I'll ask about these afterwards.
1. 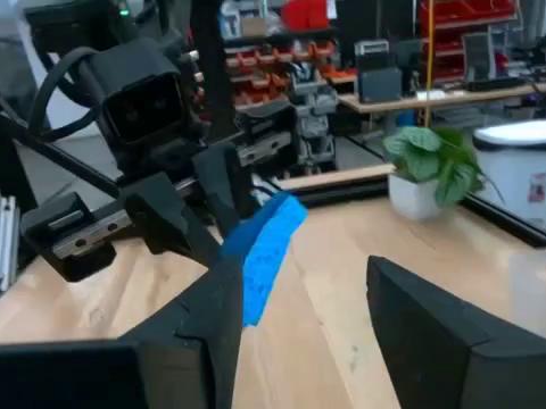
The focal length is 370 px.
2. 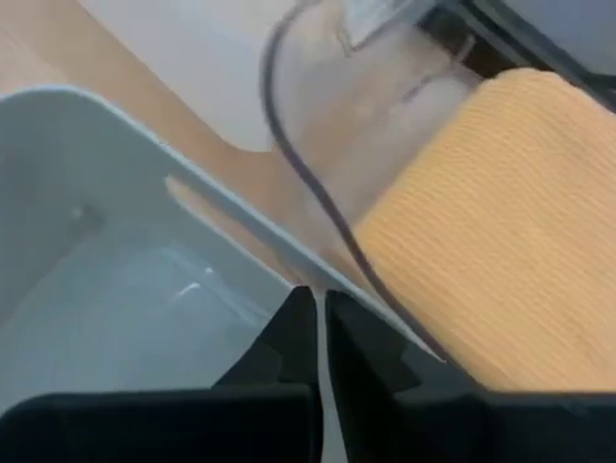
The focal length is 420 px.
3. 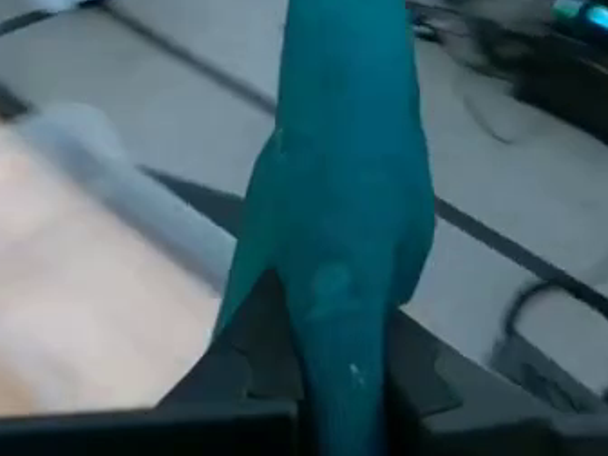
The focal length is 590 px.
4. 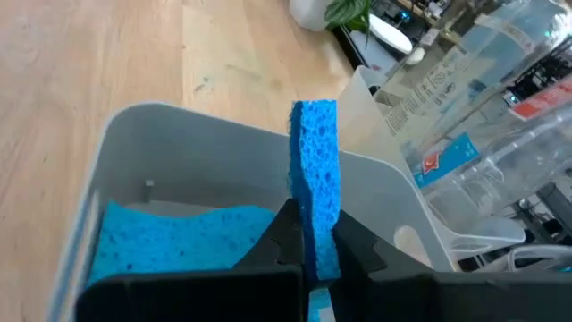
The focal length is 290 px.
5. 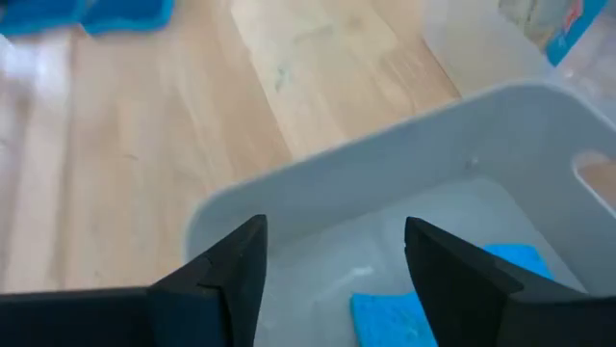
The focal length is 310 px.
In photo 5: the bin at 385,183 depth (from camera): 0.2 meters
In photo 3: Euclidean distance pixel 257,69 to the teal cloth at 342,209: 2.1 meters
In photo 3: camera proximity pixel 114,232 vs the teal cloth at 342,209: The teal cloth at 342,209
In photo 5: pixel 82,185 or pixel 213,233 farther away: Pixel 82,185
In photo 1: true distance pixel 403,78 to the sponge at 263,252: 2.4 meters
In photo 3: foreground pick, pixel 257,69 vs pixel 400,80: Pixel 400,80
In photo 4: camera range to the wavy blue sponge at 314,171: 0.1 meters
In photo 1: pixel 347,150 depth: 3.8 meters
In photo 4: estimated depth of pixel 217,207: 0.2 meters
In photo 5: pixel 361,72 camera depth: 0.3 meters
